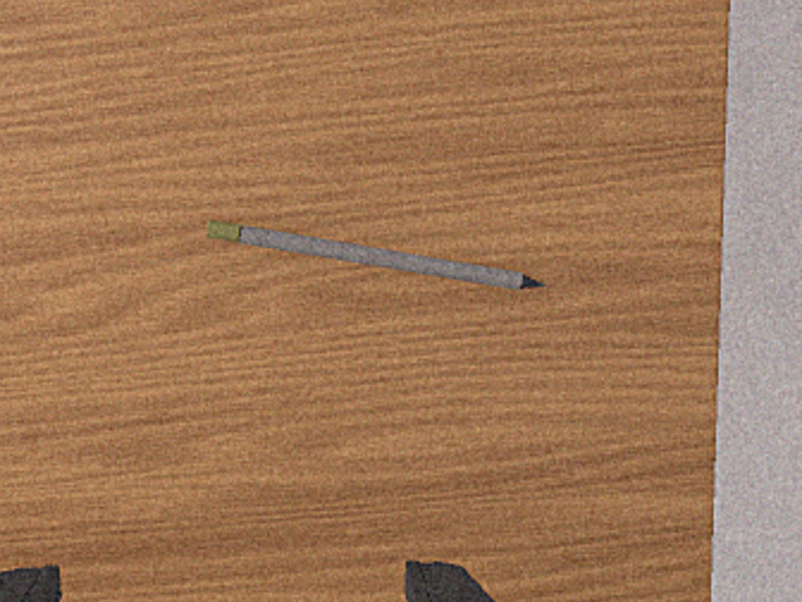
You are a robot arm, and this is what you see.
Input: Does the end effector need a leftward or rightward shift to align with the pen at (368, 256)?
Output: Right.
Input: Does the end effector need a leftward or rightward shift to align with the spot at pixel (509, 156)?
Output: Right.
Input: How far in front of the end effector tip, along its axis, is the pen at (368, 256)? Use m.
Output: 0.26m.
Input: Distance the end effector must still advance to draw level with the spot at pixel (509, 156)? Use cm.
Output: 27cm.
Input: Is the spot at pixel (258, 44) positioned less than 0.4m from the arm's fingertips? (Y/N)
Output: Y.
